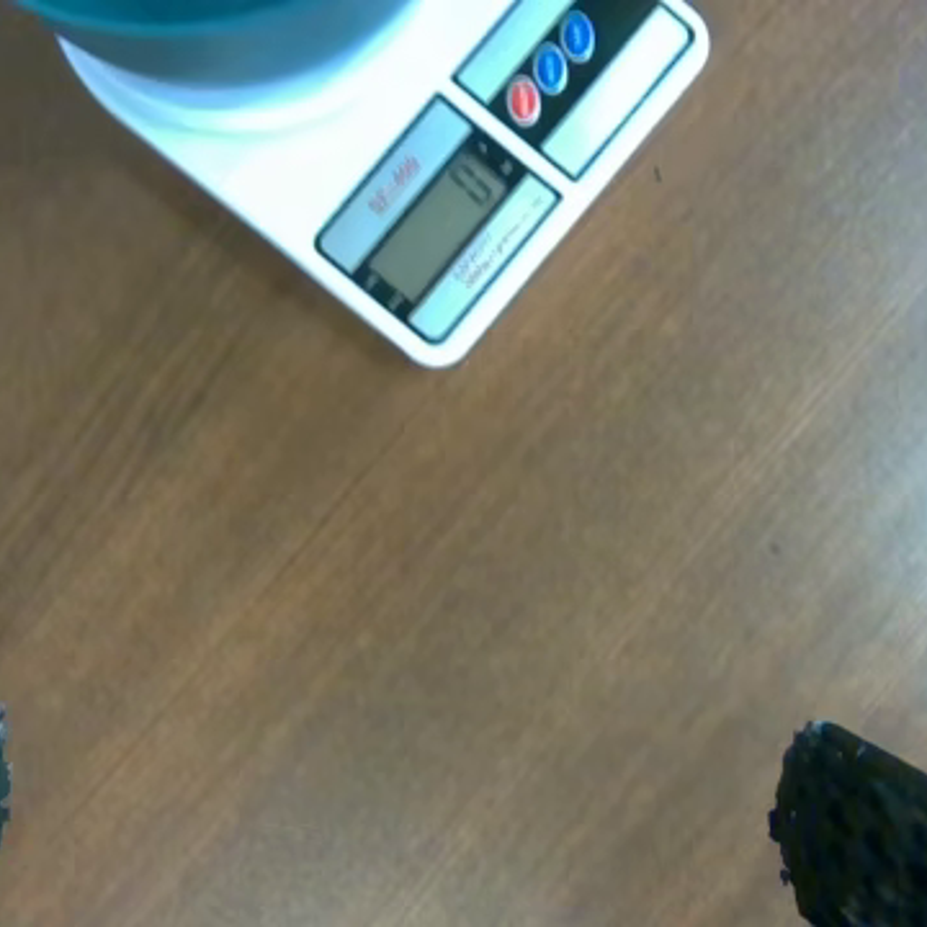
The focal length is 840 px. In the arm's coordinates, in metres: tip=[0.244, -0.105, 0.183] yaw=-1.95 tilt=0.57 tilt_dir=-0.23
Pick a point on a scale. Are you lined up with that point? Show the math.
Scale: pixel (413, 163)
Where the gripper would land: (455, 621)
Offset right in the image ≈ -0.014 m
Offset up in the image ≈ 0.155 m
Image right, in the arm's axes = (cos(yaw), sin(yaw)) = (cos(-1.95), sin(-1.95)) = (-0.370, -0.929)
Image up, in the arm's axes = (-sin(yaw), cos(yaw)) = (0.929, -0.370)
Move = offset right × image right + offset up × image up = -0.014 × (-0.370, -0.929) + 0.155 × (0.929, -0.370) = (0.149, -0.044) m
New position = tip + move = (0.244, -0.105) + (0.149, -0.044) = (0.393, -0.149) m
Length of the move = √(0.149² + (-0.044)²) = 0.155 m
Lined up (within 0.02 m)? 0.155 ≥ 0.02, so no
